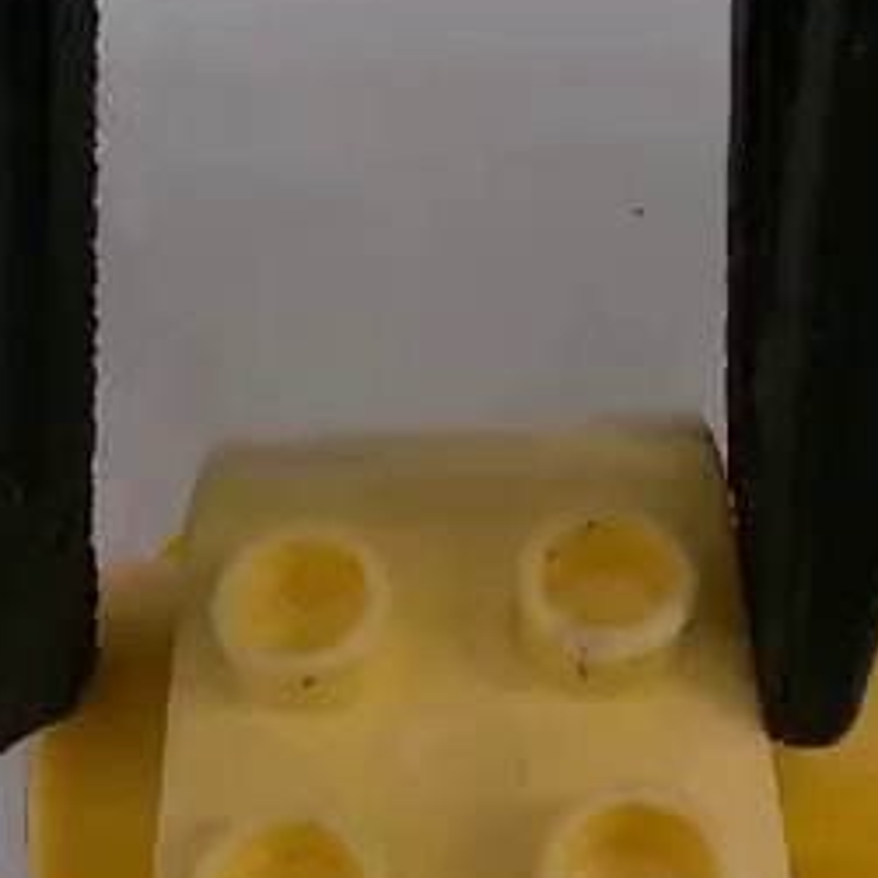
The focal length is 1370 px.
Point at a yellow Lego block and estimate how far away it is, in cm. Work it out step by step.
Position in the image: (470, 837)
Edges: (164, 759), (769, 763)
Size in pixels = √((769 − 164)² + (763 − 759)²) = 605 px
Physical size ≈ 3.3 cm
Distance = focal length × physical size ÷ size in pixels = 1370 × 3.3 ÷ 605 = 7.5 cm
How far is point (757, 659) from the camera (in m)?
0.077
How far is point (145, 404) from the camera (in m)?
0.140
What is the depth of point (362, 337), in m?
0.145
